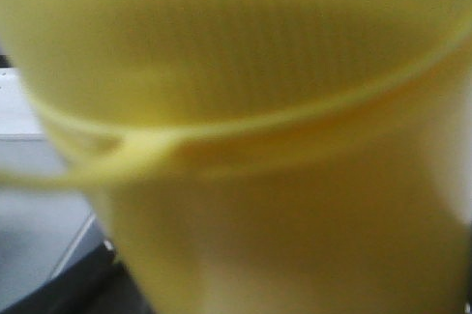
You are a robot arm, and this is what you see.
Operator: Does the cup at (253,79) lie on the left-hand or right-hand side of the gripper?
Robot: Left.
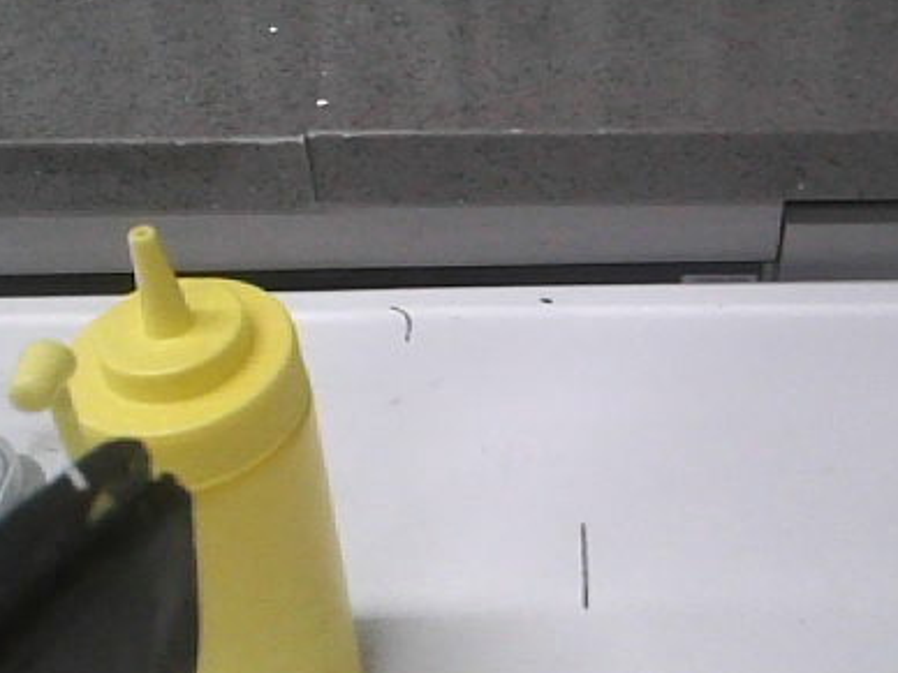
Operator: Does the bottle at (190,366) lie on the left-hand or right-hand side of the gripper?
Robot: Left.
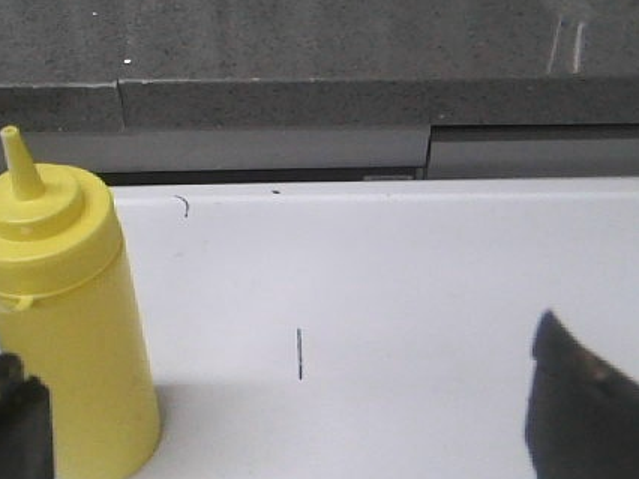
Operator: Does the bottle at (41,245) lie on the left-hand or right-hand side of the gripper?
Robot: Left.
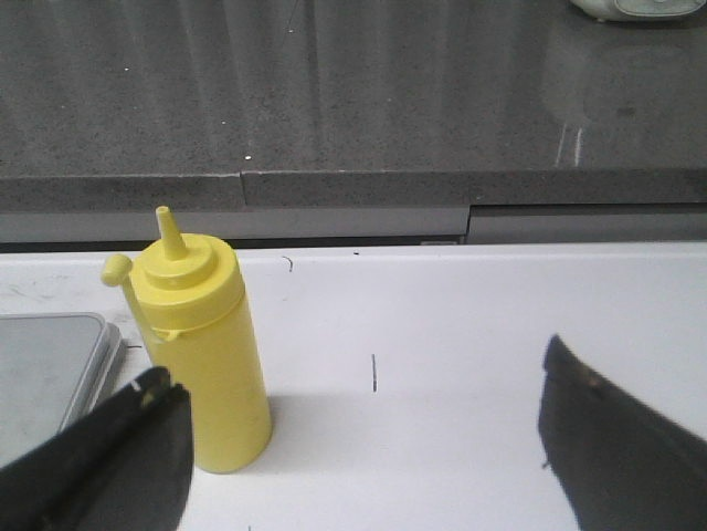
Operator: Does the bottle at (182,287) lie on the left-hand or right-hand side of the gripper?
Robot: Left.
